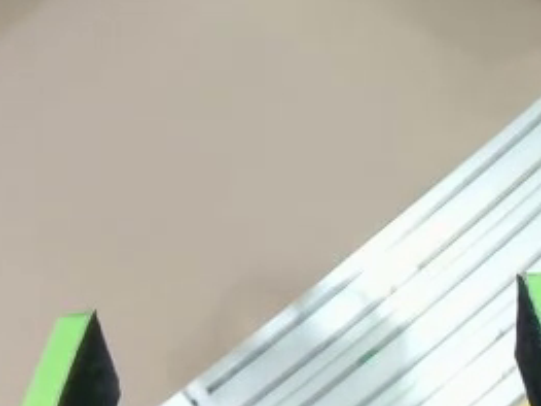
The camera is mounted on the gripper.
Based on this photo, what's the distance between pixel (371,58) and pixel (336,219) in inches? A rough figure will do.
4

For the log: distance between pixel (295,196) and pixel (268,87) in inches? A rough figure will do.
3

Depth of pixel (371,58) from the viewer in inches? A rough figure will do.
20

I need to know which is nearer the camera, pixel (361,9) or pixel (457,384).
pixel (361,9)

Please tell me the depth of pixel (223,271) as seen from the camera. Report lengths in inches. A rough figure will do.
20

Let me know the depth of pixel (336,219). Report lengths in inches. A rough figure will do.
20

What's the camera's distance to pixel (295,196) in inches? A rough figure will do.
20

